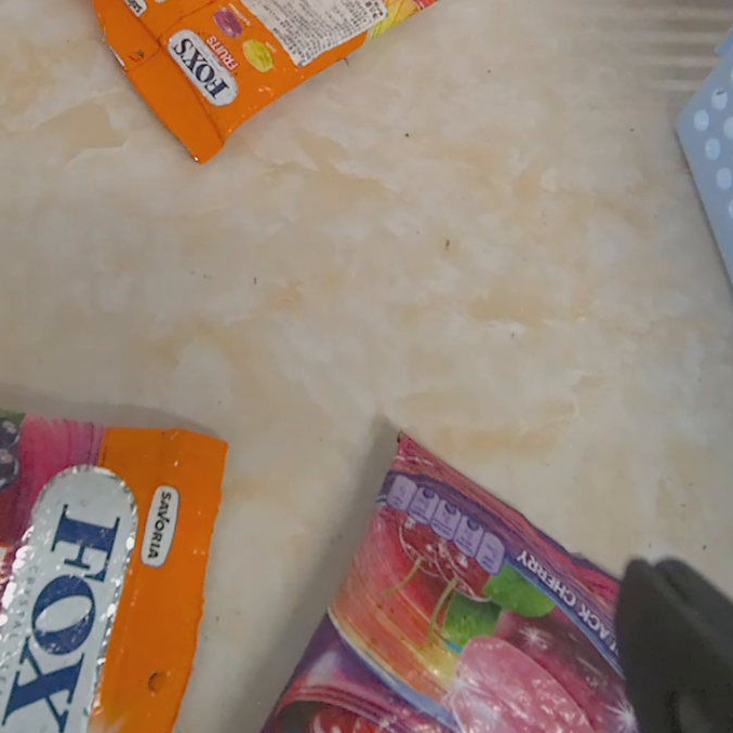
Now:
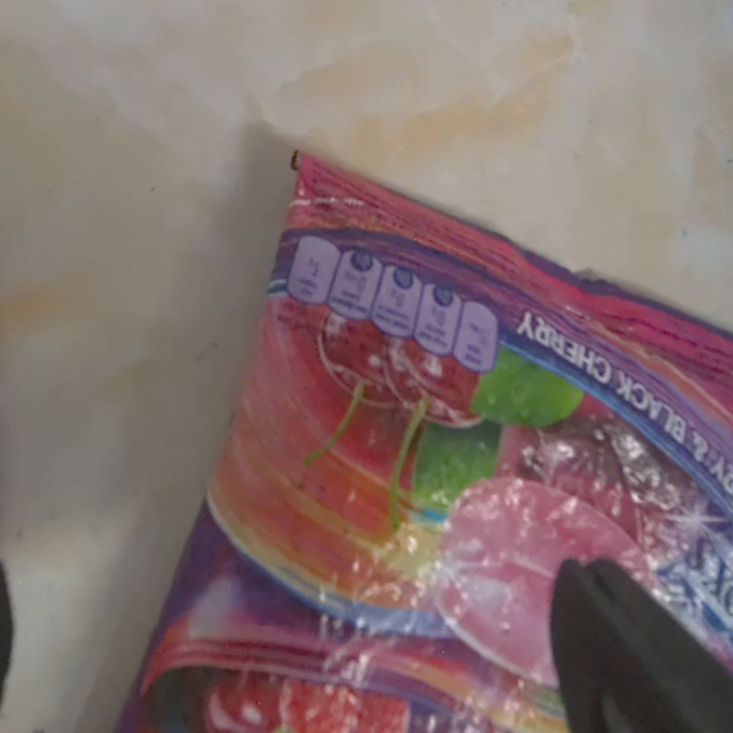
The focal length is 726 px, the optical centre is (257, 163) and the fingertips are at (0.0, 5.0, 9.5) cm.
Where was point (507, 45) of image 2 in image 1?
[532, 402]
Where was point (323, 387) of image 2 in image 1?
[399, 555]
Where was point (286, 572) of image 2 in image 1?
[367, 655]
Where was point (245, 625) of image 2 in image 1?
[340, 680]
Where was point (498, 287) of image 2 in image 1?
[509, 532]
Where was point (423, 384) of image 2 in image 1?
[455, 569]
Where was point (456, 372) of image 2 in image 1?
[475, 568]
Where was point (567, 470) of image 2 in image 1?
[538, 648]
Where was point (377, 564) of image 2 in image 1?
[419, 664]
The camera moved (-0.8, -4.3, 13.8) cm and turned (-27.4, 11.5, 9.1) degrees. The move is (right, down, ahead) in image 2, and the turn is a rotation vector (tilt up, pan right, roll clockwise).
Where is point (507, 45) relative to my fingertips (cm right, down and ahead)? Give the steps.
In image 1: (532, 402)
Lens distortion: small
Corrected for the turn = (532, 402) rotated by (27.4, -11.5, -9.1) degrees = (373, 11)
Shift in x = 373 − 507 = -134 px
Pixels from centre = 373 − 257 = 116 px
Depth = (focal length × move right − pixels from centre × move ahead) / shift = (726 × (-0.8) − 116 × 13.8) / (-134) = (-580.8 − 1600.8) / (-134) = -2181.6 / (-134) = 16.3 cm
Right of the camera = (x − centre x) × depth / focal length = (507 − 257) × 16.3 / 726 = 5.6 cm
Down from the camera = (y − centre y) × depth / focal length = (45 − 163) × 16.3 / 726 = -2.6 cm
Offset = (right, down, depth) − fingertips = (5.6, -2.6, 16.3) − (0.0, 5.0, 9.5) = (5.6, -7.6, 6.8) cm
Would closing now pinch that exact spot? no
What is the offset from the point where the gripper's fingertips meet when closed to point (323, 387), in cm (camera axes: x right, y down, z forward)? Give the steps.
In image 1: (399, 555)
Lens distortion: small, but non-square pixels can throw off triangulation
Depth ≈ 13.0 cm
Right of the camera ≈ 1.2 cm
Down from the camera ≈ 3.7 cm
Offset = (right, down, depth) − fingertips = (1.2, 3.7, 13.0) − (0.0, 5.0, 9.5) = (1.2, -1.3, 3.5) cm
Would closing now pinch that exact spot? no
